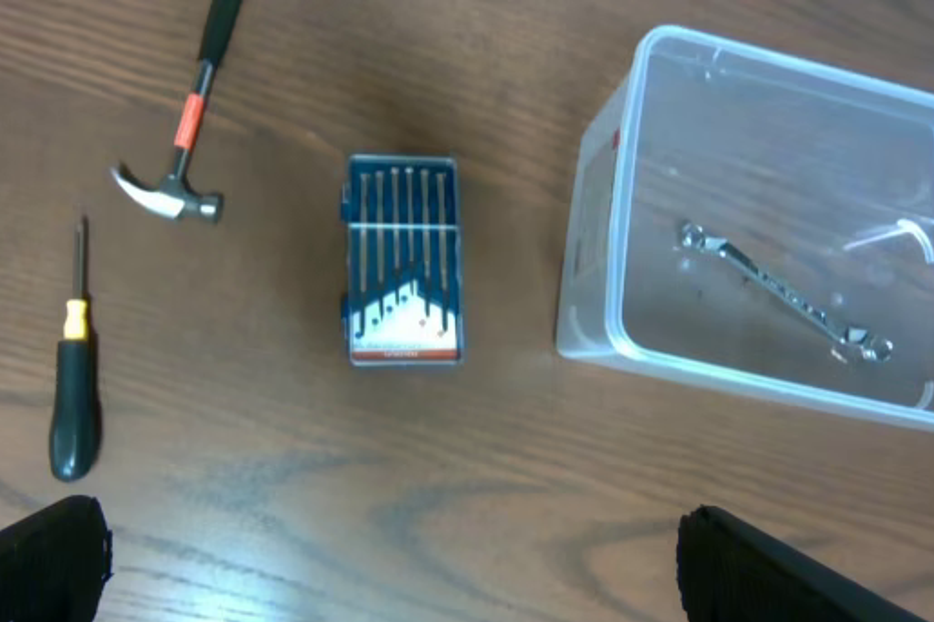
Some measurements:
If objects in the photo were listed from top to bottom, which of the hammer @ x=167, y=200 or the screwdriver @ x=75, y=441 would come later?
the screwdriver
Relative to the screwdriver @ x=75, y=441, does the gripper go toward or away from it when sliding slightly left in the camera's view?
toward
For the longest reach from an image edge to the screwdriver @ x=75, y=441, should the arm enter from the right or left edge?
right
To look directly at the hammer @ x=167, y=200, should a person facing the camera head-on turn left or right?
right
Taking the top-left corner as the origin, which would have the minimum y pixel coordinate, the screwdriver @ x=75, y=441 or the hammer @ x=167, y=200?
the hammer
